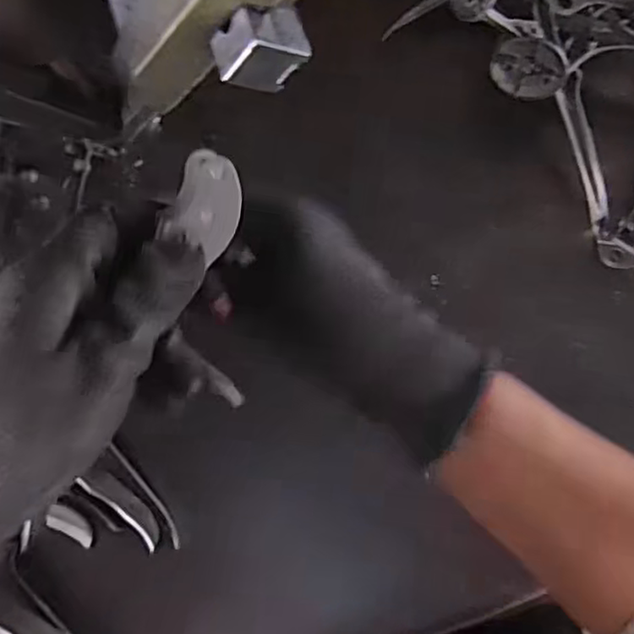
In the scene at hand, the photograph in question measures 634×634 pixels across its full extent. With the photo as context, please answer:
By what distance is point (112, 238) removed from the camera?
23.9cm

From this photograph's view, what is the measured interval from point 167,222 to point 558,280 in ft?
0.799

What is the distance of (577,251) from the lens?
377 millimetres

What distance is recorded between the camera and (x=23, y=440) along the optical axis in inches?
8.21

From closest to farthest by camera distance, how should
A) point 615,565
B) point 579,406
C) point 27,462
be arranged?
point 27,462, point 615,565, point 579,406

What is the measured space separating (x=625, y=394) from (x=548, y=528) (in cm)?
14.9

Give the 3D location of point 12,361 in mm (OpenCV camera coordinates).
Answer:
(-93, 13, 210)

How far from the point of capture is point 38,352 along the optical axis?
0.212 metres

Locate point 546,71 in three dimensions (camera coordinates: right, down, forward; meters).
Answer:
(0.133, -0.142, 0.345)

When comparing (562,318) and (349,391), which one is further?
(562,318)

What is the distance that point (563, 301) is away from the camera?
373mm

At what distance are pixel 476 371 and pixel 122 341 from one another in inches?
5.16

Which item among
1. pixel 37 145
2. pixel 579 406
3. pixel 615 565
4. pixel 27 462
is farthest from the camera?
pixel 37 145

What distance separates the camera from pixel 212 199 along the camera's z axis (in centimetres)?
23.8

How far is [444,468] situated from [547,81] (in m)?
0.232

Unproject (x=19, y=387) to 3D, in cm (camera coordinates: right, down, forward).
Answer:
(-9.0, 2.1, 20.8)

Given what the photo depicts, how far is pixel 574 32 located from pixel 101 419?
34.1 cm

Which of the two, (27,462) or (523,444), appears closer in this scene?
(27,462)

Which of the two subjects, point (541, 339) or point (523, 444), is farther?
point (541, 339)

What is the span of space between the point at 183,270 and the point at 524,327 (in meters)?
0.226

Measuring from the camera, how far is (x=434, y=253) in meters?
0.382

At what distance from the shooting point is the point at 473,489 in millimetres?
259

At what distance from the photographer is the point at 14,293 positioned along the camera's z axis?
0.717ft
